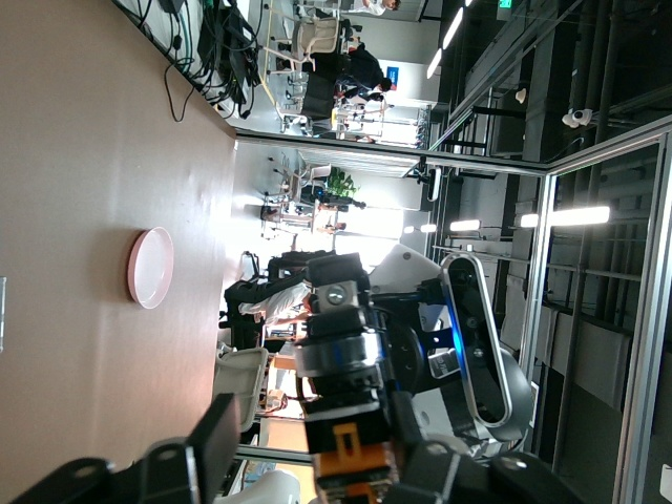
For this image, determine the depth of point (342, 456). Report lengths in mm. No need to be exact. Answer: Approx. 143 mm.
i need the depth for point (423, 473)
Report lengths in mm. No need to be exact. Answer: Approx. 102 mm.
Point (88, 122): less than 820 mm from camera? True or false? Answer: True.
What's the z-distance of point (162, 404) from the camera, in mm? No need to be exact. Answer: Approx. 1080 mm.
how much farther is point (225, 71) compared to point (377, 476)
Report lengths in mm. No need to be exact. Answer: Approx. 1061 mm.
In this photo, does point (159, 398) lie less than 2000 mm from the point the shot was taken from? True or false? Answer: True.
